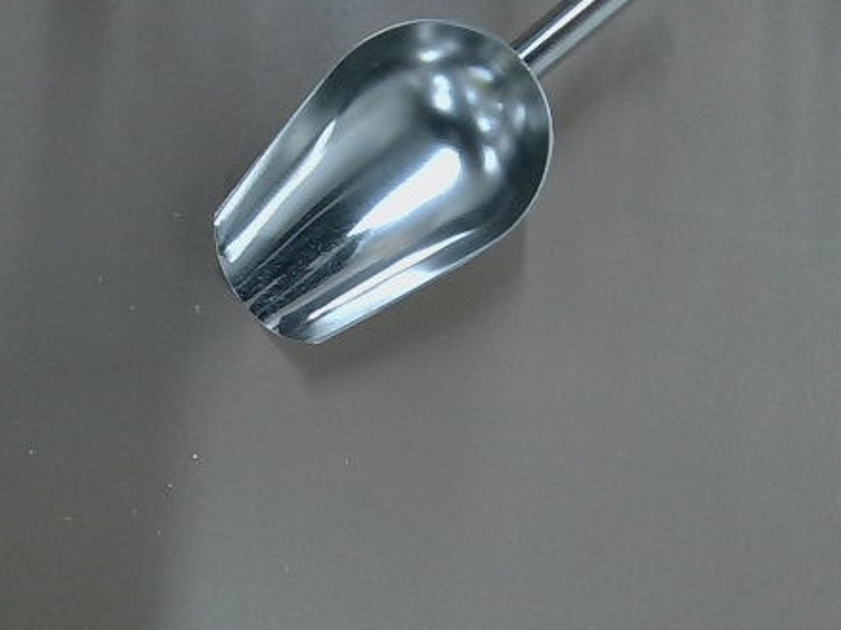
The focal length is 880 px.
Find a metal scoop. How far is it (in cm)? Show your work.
Location: (409, 159)
Opposite edges: (399, 25), (545, 171)
Size in the image = √((545 - 399)² + (171 - 25)²) = 206 px
Physical size ≈ 8.1 cm
Distance = focal length × physical size / size in the image = 880 × 8.1 / 206 = 34.6 cm
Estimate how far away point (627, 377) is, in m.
0.378
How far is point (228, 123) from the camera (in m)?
0.388
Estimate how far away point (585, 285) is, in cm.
38.1
